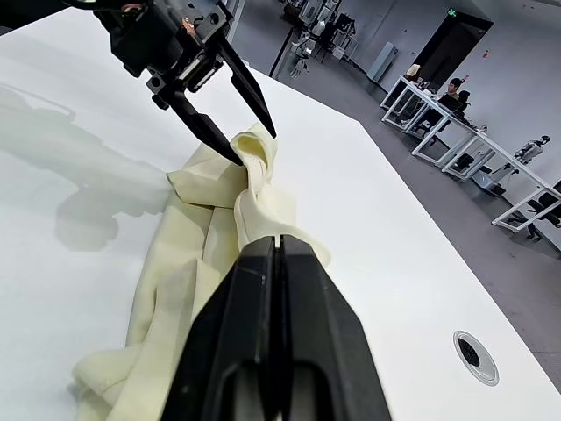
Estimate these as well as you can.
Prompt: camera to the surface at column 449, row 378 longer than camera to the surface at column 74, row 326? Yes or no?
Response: yes

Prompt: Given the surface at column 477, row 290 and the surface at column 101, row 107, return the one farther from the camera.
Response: The surface at column 477, row 290 is deeper.

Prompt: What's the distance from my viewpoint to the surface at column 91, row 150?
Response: Around 244mm.

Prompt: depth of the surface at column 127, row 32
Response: It's roughly 171mm from the lens.

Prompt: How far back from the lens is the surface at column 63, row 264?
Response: Roughly 168mm.

